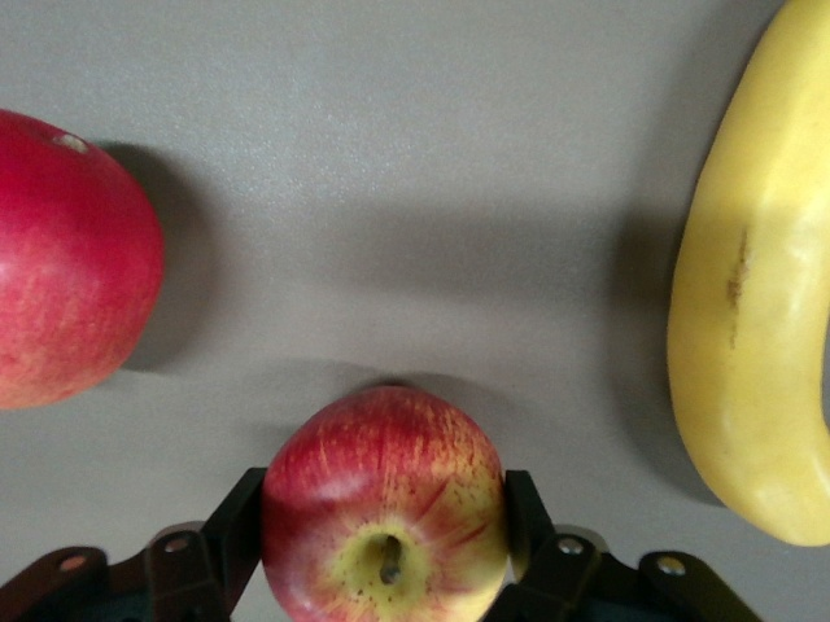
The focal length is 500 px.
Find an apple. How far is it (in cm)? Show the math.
Position in the image: (384, 521)
Endpoints: (262, 504), (505, 504)
Apparent size = 505 - 262 = 243 px
Real size ≈ 6.6 cm
Distance from the camera = focal length · real size / apparent size = 500 · 6.6 / 243 = 13.6 cm
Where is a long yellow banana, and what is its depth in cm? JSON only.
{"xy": [750, 290], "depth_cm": 13.8}
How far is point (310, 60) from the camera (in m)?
0.161
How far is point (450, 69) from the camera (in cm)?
16.2
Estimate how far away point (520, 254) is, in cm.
17.4
